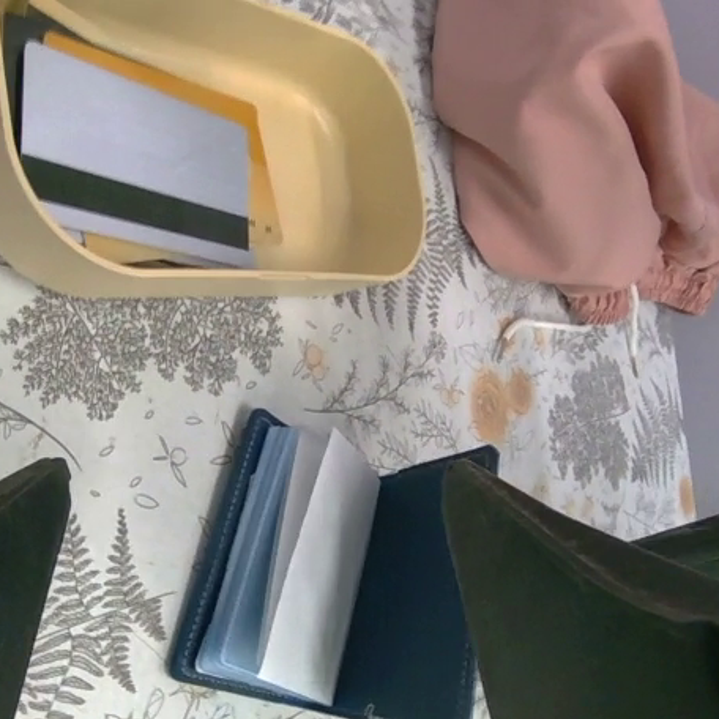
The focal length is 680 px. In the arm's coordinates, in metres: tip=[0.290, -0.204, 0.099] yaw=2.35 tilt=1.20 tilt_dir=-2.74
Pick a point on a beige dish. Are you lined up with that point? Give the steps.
Beige dish: pixel (237, 46)
Spot straight below the gripper: (58, 479)
Offset right in the picture ≈ 0.051 m
Offset up in the picture ≈ 0.165 m
Picture right, in the arm's axes = (cos(yaw), sin(yaw)) = (cos(2.35), sin(2.35)) = (-0.703, 0.711)
Picture up, in the arm's axes = (-sin(yaw), cos(yaw)) = (-0.711, -0.703)
Move = offset right × picture right + offset up × picture up = 0.051 × (-0.703, 0.711) + 0.165 × (-0.711, -0.703) = (-0.153, -0.080) m
Target = tip + move = (0.290, -0.204) + (-0.153, -0.080) = (0.137, -0.284) m
Length of the move = √((-0.153)² + (-0.080)²) = 0.173 m
Lined up (within 0.02 m)? 0.173 ≥ 0.02, so no
